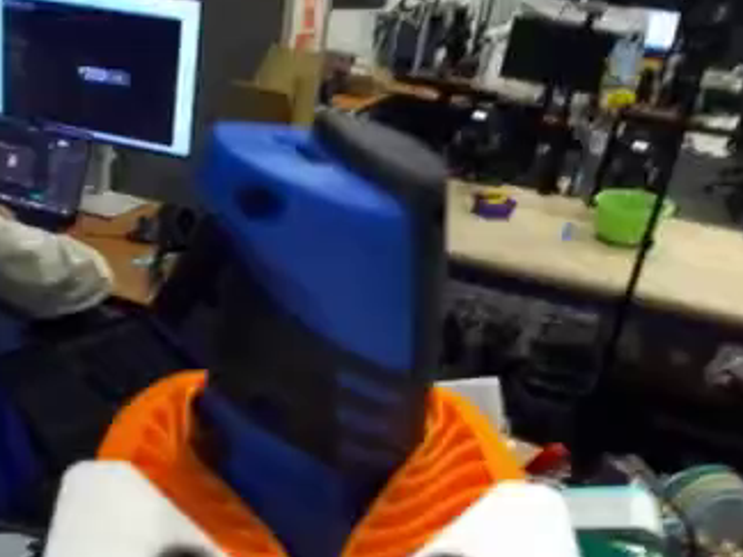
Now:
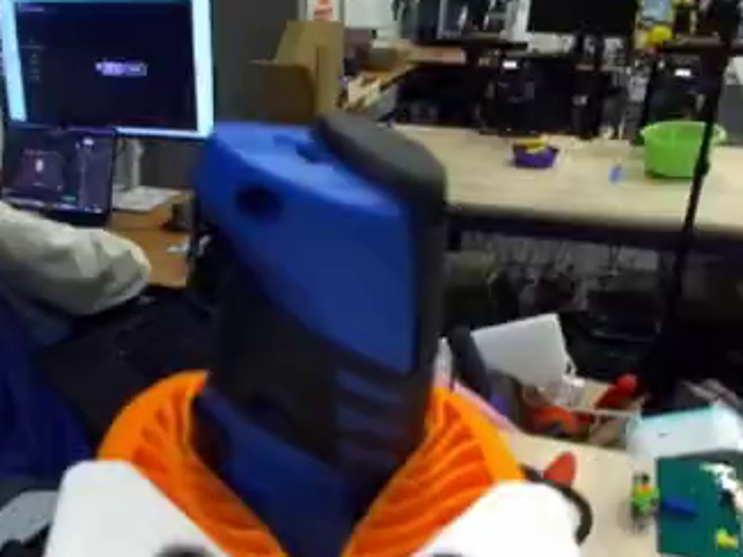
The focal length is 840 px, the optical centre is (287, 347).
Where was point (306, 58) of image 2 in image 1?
[285, 85]
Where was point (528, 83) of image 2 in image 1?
[495, 134]
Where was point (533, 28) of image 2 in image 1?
[505, 74]
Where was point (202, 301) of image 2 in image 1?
[165, 321]
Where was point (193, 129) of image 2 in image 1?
[168, 145]
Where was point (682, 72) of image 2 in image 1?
[639, 144]
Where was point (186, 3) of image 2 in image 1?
[176, 23]
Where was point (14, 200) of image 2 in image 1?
out of view
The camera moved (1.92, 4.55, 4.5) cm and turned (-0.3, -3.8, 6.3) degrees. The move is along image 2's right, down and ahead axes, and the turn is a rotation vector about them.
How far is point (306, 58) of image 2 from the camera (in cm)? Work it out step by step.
Match in image 1: (285, 85)
Lens distortion: small
Without the rotation = (285, 85) rotated by (0.3, 3.8, -6.3) degrees = (312, 79)
Parallax in y = 79 - 58 = 21 px
Pixels from centre = 79 - 347 = -268 px
Depth = (focal length · move down - pixels from centre · move ahead) / parallax = (840 · 4.55 - (-268) · 4.5) / 21 = (3822 - (-1206)) / 21 = 5028 / 21 = 239.4 cm
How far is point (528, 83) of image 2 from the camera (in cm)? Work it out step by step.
Match in image 1: (495, 134)
Lens distortion: small
Without the rotation = (495, 134) rotated by (0.3, 3.8, -6.3) degrees = (530, 100)
Parallax in y = 100 - 83 = 17 px
Pixels from centre = 100 - 347 = -247 px
Depth = (focal length · move down - pixels from centre · move ahead) / parallax = (840 · 4.55 - (-247) · 4.5) / 17 = (3822 - (-1111.5)) / 17 = 4933.5 / 17 = 290.2 cm
